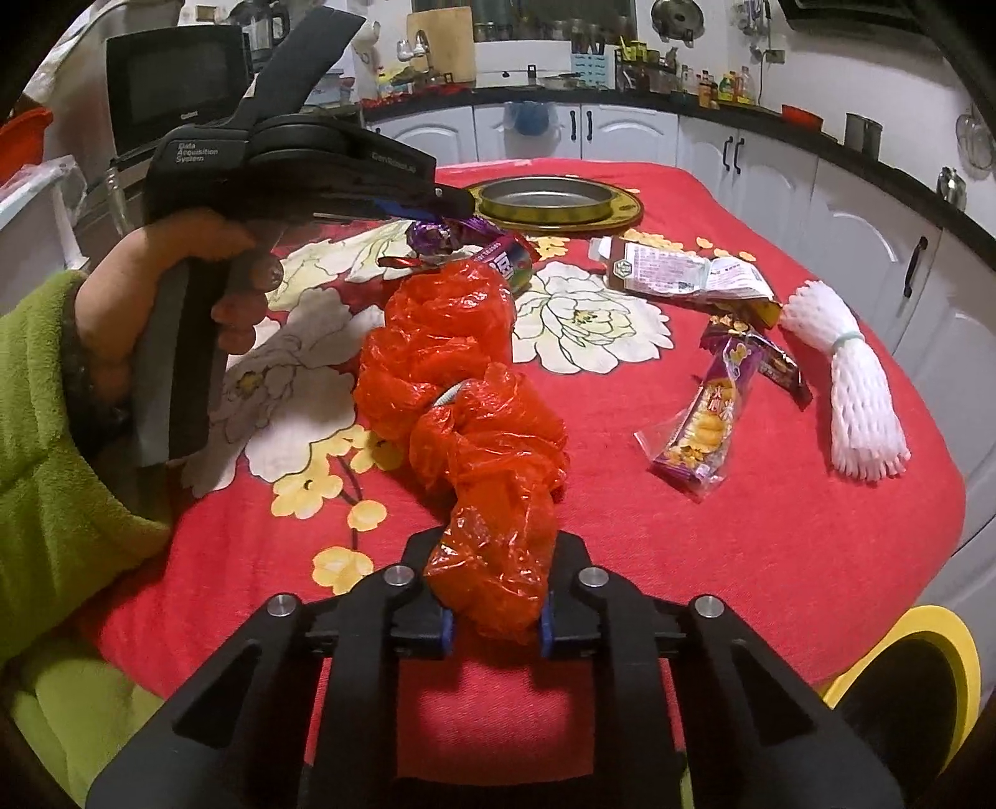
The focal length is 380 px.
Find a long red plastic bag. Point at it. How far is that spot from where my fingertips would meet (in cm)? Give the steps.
Where the fingertips would meet: pixel (498, 513), depth ~ 12.9 cm
Long red plastic bag: pixel (492, 445), depth ~ 10.9 cm
Ahead = object depth - fingertip depth = 10.9 - 12.9 = -2.0 cm
Right of the fingertips ~ -0.2 cm
Down from the fingertips ~ -2.6 cm
Total distance = sqrt(ahead**2 + right**2 + down**2) = sqrt((-2.0)**2 + (-0.2)**2 + (-2.6)**2) = 3.3 cm
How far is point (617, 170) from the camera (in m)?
0.44
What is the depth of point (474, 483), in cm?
9.4
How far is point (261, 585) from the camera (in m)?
0.11
